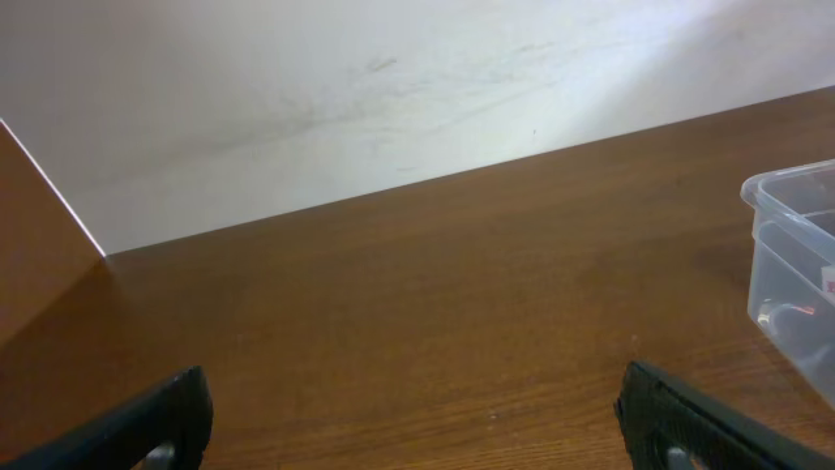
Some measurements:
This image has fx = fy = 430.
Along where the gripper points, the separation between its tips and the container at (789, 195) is seventeen centimetres.
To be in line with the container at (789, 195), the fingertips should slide twenty-three centimetres to the right.
